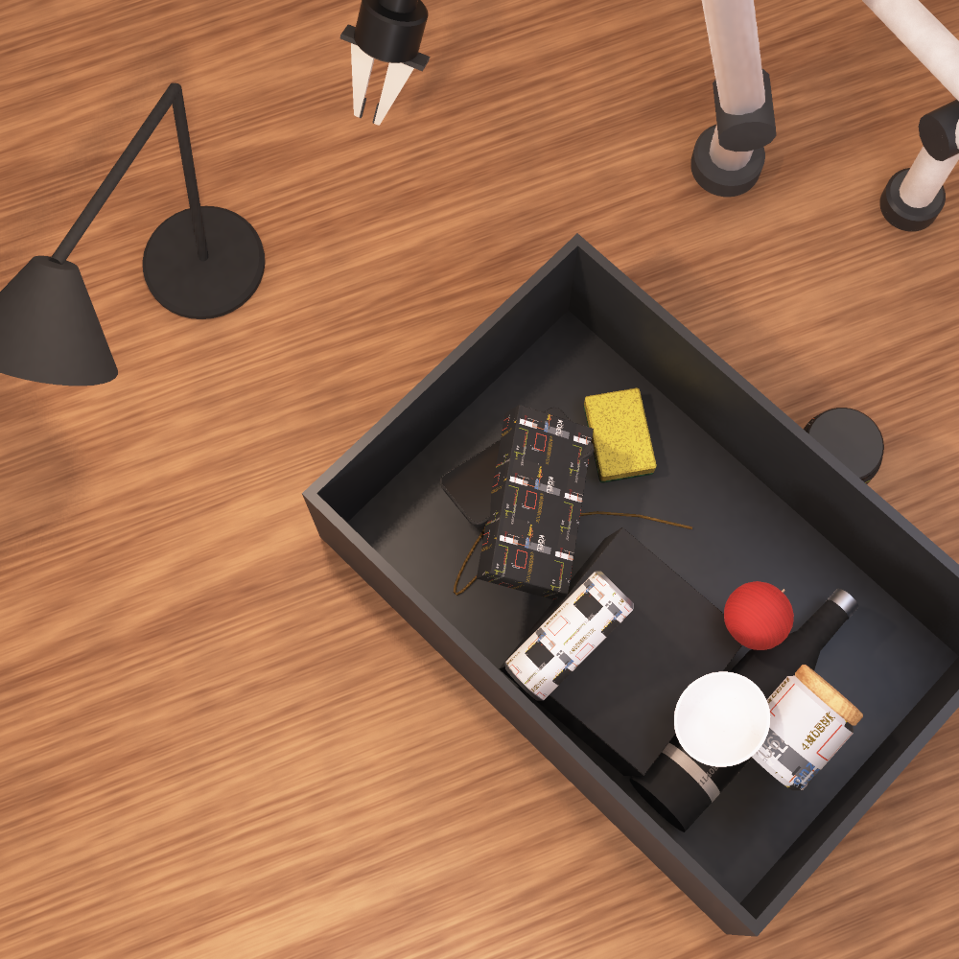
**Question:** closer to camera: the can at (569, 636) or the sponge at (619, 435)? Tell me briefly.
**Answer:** The can, it seems.

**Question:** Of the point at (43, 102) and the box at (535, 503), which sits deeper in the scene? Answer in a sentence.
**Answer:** The point at (43, 102) is deeper.

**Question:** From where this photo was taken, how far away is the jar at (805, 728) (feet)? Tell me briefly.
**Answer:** About 4.5 feet.

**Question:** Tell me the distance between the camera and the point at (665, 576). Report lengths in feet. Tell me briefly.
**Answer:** Approximately 4.8 feet.

